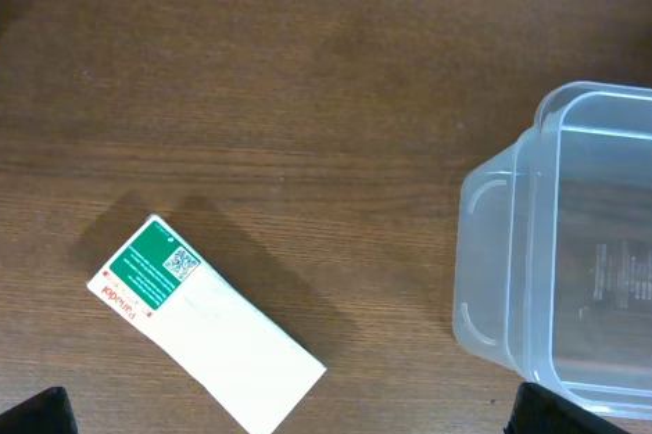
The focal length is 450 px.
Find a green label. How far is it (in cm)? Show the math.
Location: (154, 264)
Edges: (132, 288), (176, 240)
Span in the image = √((176 - 132)² + (288 - 240)²) = 65 px
Real span ≈ 3.3 cm
Depth = focal length × real span / span in the image = 450 × 3.3 / 65 = 22.8 cm
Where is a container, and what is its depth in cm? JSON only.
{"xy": [598, 250], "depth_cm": 28.0}
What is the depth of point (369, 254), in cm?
26.9
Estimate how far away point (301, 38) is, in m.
0.28
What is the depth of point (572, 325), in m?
0.28
